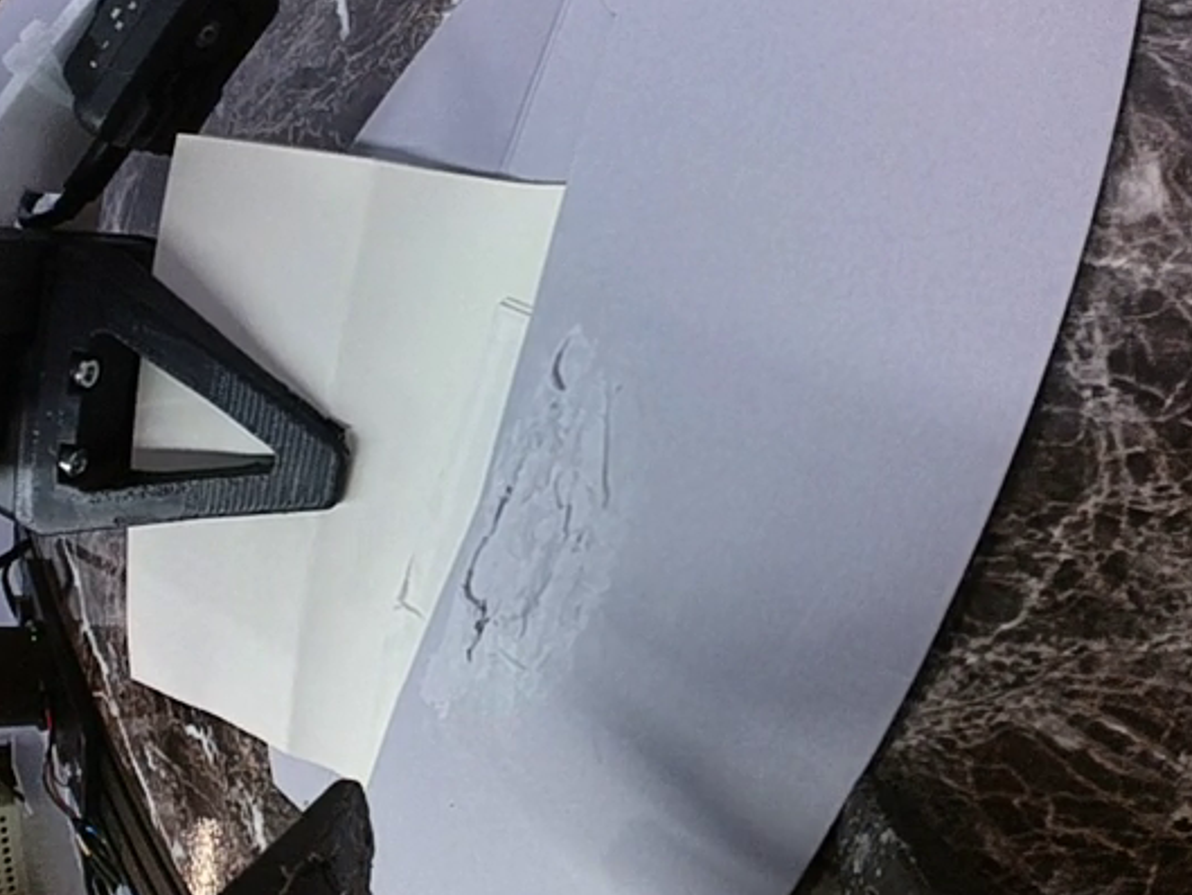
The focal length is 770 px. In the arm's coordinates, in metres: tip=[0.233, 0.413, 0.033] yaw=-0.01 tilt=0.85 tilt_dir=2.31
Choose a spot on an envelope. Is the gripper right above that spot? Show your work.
Envelope: pixel (828, 158)
Where the gripper would land: (691, 782)
Error right in the image ≈ 0.026 m
Error up in the image ≈ 0.092 m
Image right, in the arm's axes = (cos(yaw), sin(yaw)) = (cos(-0.01), sin(-0.01)) = (1.000, -0.010)
Image up, in the arm's axes = (-sin(yaw), cos(yaw)) = (0.010, 1.000)
Move = error right × image right + error up × image up = 0.026 × (1.000, -0.010) + 0.092 × (0.010, 1.000) = (0.027, 0.092) m
New position = tip + move = (0.233, 0.413) + (0.027, 0.092) = (0.260, 0.505) m
Length of the move = √(0.027² + 0.092²) = 0.096 m
Lined up (within 0.02 m)? 0.096 ≥ 0.02, so no
